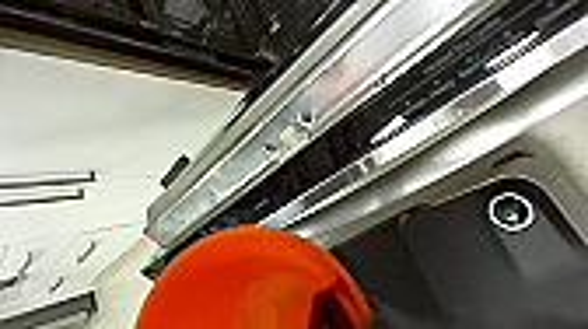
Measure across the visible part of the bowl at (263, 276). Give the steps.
Actual size ~ 7.8 cm
Edge pixels: (162, 276), (348, 276)
Apparent size = 348 - 162 = 186 px
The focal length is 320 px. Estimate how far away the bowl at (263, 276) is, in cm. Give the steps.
Distance from the camera = focal length * actual size / apparent size = 320 * 7.8 / 186 = 13.4 cm
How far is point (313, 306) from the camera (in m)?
0.11
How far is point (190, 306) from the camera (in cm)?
13.8
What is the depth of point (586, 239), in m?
0.42
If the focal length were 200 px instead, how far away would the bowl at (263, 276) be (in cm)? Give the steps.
Distance from the camera = focal length * actual size / apparent size = 200 * 7.8 / 186 = 8.4 cm
